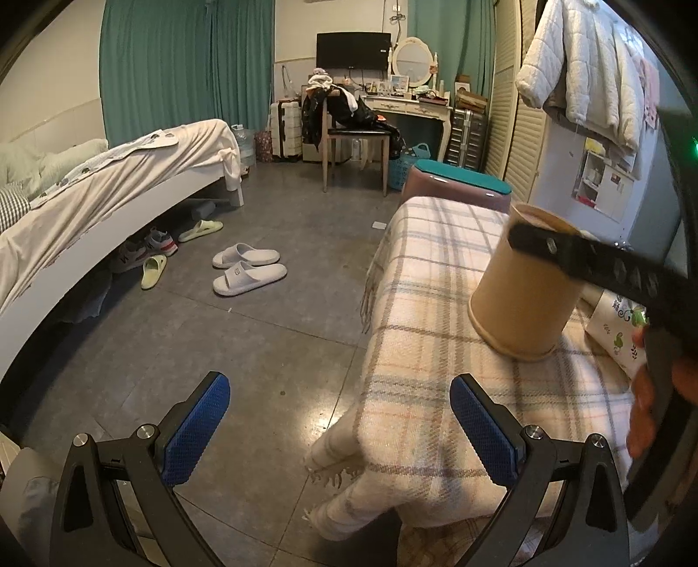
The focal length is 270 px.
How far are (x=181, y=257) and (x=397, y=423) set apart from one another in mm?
1348

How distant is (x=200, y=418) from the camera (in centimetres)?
7.8

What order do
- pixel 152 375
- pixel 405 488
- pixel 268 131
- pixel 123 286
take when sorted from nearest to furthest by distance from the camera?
1. pixel 405 488
2. pixel 152 375
3. pixel 123 286
4. pixel 268 131

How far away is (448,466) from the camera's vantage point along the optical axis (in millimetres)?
111

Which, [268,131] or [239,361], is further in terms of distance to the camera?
[268,131]

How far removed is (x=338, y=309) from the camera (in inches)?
36.70

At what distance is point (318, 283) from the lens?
1029 millimetres

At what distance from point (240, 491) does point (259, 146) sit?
290.2 cm

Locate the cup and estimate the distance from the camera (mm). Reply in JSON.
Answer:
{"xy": [521, 286], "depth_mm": 139}

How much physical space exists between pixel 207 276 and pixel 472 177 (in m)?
1.072

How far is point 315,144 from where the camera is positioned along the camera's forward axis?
1636mm

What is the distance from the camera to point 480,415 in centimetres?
7.9

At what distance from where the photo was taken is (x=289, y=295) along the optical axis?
3.203ft

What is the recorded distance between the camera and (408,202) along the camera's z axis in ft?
1.186

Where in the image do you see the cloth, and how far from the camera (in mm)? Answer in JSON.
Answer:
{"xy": [436, 305], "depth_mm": 199}

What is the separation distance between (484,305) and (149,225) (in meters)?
1.575

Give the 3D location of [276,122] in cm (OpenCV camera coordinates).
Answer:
(-62.3, -176.0, 222.3)

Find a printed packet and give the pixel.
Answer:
(620,323)

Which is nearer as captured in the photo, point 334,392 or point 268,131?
point 334,392

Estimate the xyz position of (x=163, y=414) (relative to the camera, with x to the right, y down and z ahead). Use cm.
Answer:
(-50.1, 32.9, 59.5)
